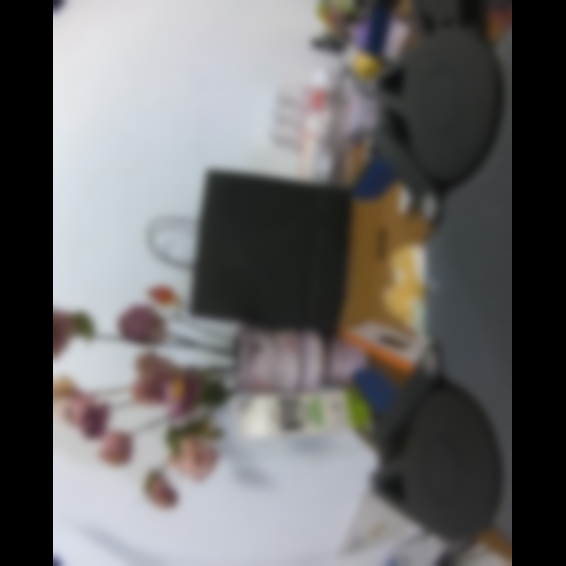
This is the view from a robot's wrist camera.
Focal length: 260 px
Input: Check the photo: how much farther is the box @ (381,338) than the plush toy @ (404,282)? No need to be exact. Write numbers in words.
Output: six centimetres
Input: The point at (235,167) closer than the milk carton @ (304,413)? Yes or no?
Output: no
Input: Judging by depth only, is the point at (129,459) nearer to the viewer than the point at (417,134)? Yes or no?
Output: no
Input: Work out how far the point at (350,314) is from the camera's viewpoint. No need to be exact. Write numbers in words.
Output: forty-five centimetres
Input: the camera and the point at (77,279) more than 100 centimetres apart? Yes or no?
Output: no
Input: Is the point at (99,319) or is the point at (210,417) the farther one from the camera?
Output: the point at (99,319)
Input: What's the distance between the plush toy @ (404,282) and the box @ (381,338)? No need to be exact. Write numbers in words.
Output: ten centimetres
